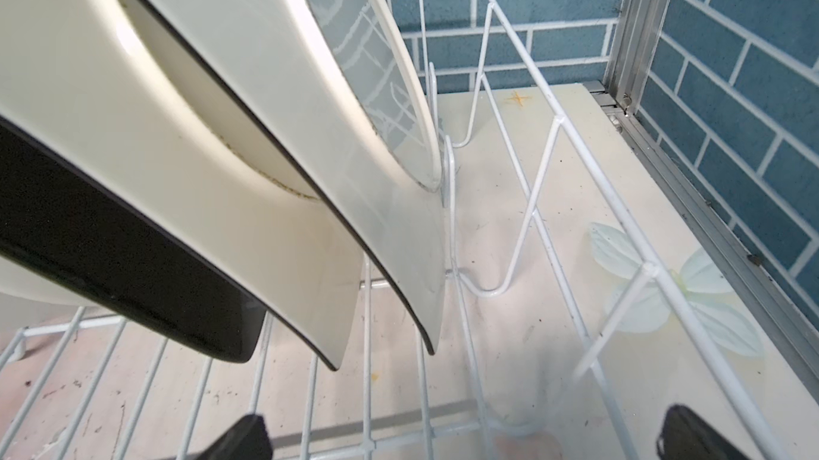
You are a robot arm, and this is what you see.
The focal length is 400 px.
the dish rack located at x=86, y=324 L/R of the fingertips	left
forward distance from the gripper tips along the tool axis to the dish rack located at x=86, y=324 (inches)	4.5
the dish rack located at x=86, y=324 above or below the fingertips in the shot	above
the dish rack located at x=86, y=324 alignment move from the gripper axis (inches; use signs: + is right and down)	-8.6, 3.1
